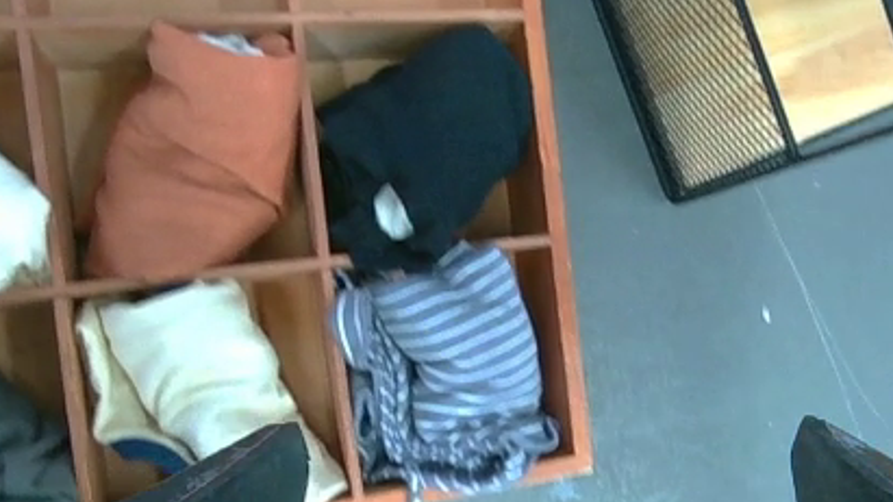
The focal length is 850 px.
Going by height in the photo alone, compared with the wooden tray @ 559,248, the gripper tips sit lower.
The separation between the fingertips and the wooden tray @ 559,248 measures 18 centimetres.
